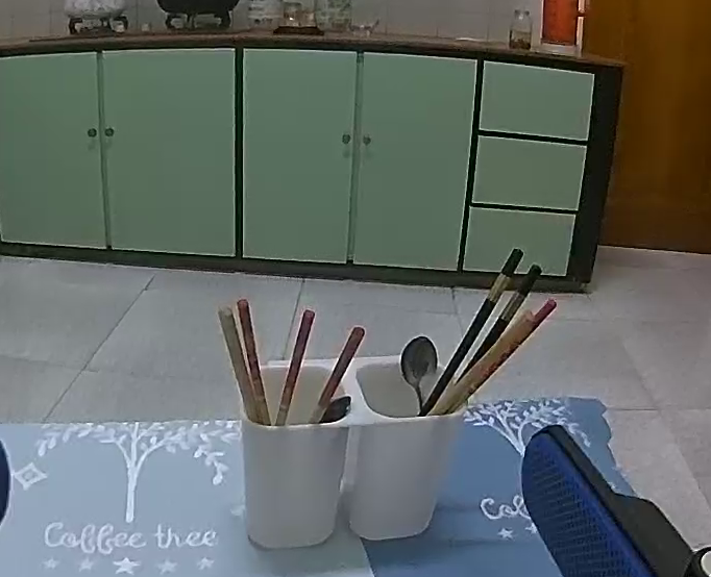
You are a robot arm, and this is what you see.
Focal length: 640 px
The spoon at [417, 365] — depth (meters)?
about 0.460 m
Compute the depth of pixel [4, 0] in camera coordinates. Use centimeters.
about 220.4 cm
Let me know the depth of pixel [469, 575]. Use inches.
about 17.0 in
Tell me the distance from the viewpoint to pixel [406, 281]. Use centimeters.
about 212.6 cm
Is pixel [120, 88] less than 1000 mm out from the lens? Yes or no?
no
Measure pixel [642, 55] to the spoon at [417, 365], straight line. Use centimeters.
about 235.8 cm
